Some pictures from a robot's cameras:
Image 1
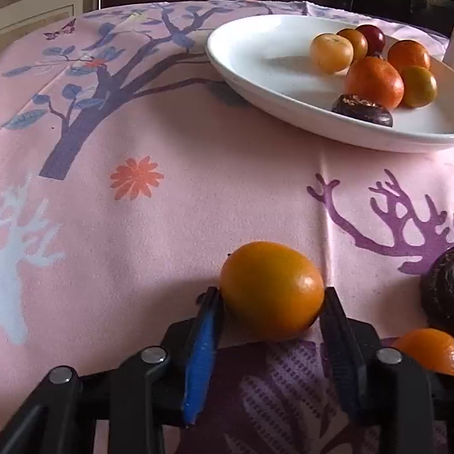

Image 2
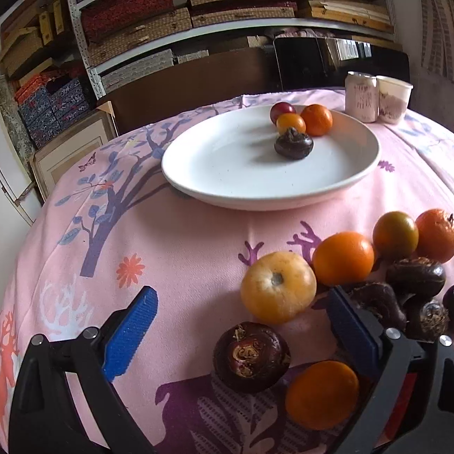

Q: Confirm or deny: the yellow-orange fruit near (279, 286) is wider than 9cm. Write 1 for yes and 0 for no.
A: 0
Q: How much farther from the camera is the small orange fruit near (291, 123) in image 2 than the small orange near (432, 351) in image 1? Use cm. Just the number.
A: 14.6
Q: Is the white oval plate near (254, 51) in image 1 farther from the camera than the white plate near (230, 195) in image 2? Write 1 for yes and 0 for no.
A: 1
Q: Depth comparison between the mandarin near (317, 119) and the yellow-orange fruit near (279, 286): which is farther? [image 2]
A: mandarin
